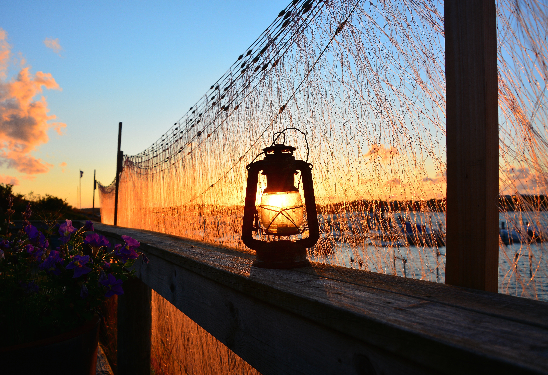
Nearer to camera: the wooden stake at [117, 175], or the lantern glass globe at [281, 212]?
The lantern glass globe

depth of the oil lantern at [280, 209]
72.9 cm

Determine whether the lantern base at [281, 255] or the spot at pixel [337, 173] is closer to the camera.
The lantern base at [281, 255]

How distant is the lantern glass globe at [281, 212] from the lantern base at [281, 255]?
8.5 cm

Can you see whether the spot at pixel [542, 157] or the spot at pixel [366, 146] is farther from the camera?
The spot at pixel [366, 146]

